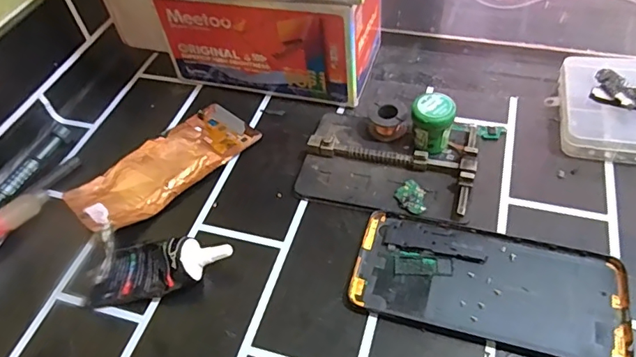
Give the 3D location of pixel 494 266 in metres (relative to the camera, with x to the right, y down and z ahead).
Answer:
(0.115, 0.057, 0.316)

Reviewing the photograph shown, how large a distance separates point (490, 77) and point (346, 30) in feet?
0.50

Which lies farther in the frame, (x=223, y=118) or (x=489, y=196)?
(x=223, y=118)

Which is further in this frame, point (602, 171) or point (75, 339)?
point (602, 171)

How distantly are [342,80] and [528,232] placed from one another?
0.606ft

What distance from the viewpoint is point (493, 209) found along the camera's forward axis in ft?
1.14

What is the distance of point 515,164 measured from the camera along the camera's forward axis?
37.1 centimetres

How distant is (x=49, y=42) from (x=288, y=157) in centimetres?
23.5

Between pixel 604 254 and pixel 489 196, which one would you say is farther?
pixel 489 196

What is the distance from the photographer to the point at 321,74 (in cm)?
41.0

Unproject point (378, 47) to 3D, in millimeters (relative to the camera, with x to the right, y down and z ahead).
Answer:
(58, -127, 473)

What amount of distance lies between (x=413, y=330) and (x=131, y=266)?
0.19m

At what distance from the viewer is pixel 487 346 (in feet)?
0.94

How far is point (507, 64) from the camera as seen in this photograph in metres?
0.45

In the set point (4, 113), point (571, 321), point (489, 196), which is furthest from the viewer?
point (4, 113)

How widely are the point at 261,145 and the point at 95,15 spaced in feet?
0.71

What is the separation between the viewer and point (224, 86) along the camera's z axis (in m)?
0.46

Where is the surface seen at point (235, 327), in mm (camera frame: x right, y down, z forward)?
(-52, 94, 309)

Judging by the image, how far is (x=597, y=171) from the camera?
0.36 meters

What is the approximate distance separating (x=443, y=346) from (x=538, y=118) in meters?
0.21

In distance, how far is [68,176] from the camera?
400 mm

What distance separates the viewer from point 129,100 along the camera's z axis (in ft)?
1.53

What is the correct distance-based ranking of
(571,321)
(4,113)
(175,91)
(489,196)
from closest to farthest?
(571,321) < (489,196) < (4,113) < (175,91)
